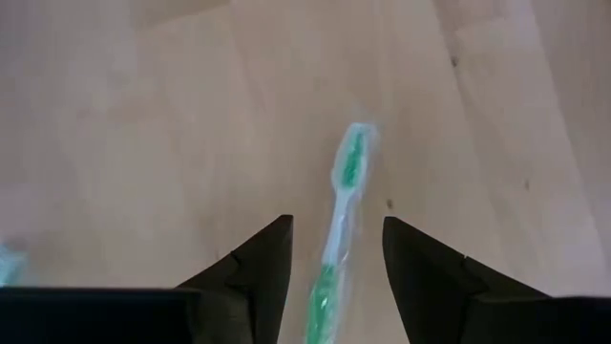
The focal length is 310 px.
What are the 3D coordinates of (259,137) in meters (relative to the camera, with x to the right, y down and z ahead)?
(-0.023, -0.018, 0.145)

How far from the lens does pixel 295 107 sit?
0.479 feet

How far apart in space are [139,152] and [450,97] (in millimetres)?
150

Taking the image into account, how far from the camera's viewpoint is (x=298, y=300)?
0.479 ft

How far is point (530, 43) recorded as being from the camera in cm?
15.2

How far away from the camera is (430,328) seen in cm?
7.3

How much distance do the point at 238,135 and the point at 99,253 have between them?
8.5 centimetres

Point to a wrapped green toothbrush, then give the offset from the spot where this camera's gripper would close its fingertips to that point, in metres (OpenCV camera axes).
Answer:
(341, 206), offset (0.005, -0.004, 0.034)

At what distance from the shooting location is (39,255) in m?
0.14

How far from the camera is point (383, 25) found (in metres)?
0.15

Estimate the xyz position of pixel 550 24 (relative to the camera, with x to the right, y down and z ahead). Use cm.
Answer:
(12.1, -7.5, 15.2)

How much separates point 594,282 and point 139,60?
9.71 inches

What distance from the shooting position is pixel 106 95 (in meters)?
0.14

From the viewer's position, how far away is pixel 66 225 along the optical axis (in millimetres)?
142

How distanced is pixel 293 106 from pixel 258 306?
0.10 m
